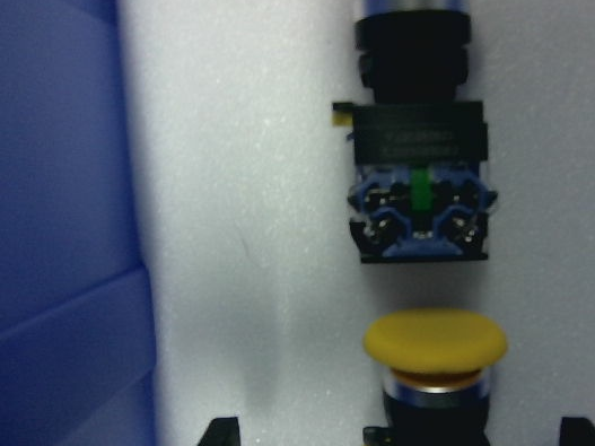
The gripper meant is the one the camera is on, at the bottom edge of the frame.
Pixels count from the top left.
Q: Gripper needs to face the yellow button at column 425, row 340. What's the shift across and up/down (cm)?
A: Just 0.4 centimetres to the right and 3.3 centimetres up.
